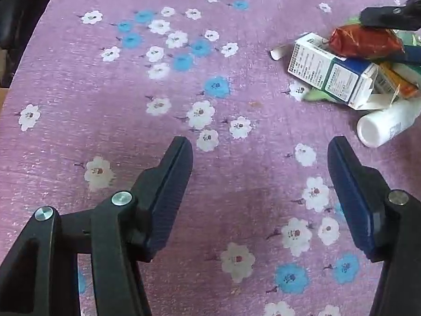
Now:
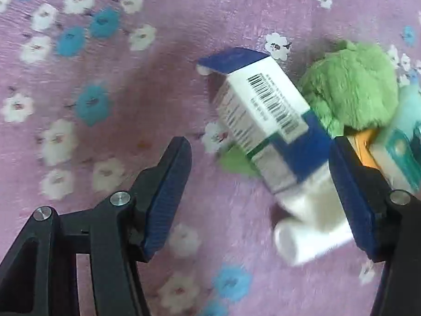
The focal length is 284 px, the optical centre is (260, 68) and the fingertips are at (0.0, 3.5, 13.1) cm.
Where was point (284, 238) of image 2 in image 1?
[366, 129]
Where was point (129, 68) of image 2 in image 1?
[231, 64]
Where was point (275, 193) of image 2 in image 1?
[348, 103]
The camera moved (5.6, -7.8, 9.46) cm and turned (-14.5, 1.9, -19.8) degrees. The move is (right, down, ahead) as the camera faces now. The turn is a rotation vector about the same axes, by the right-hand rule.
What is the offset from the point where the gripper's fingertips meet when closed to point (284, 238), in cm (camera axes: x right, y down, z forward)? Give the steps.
In image 1: (366, 129)
Lens distortion: too large to triangulate
Depth ≈ 14.4 cm
Right of the camera ≈ 1.4 cm
Down from the camera ≈ 9.9 cm
Offset = (right, down, depth) - fingertips = (1.4, 9.9, 14.4) - (0.0, 3.5, 13.1) = (1.4, 6.4, 1.3) cm
If I closed now, would that point be between the fingertips? no
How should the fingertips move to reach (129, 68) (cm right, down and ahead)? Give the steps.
In image 1: (231, 64)
Lens distortion: too large to triangulate
Depth ≈ 16.1 cm
Right of the camera ≈ -8.0 cm
Down from the camera ≈ 0.0 cm
Offset = (right, down, depth) - fingertips = (-8.0, 0.0, 16.1) - (0.0, 3.5, 13.1) = (-8.0, -3.5, 3.0) cm
If I closed now, would that point be between the fingertips? no
